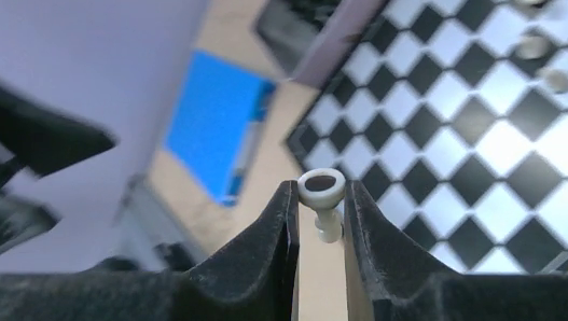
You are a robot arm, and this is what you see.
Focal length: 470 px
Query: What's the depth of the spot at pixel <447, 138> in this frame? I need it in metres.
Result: around 0.353 m
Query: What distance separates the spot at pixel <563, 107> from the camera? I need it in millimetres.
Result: around 291 mm
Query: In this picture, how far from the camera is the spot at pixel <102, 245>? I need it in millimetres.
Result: around 826 mm
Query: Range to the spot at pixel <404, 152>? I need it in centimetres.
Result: around 38.3 cm
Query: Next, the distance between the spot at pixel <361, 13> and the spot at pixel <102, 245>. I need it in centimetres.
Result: around 61.4 cm
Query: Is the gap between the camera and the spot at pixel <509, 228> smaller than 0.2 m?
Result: no
